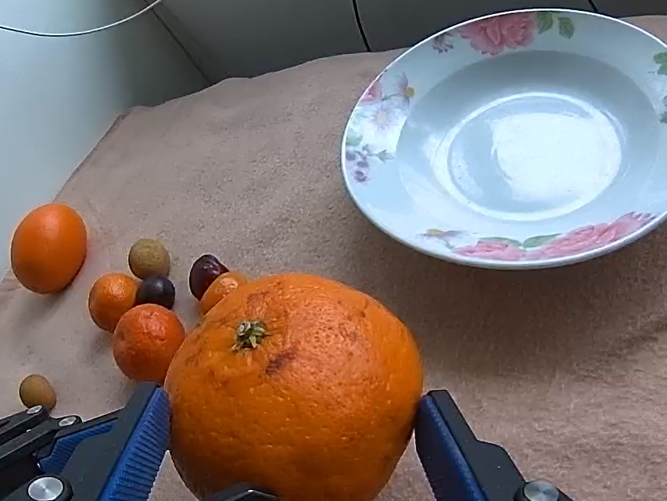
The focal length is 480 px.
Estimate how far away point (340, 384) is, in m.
0.10
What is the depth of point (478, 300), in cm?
18.5
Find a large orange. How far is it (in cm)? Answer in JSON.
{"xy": [295, 387], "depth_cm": 10.4}
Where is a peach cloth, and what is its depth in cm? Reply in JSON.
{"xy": [638, 419], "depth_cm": 12.3}
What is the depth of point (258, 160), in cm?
32.0
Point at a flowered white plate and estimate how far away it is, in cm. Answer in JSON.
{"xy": [521, 140], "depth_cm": 21.4}
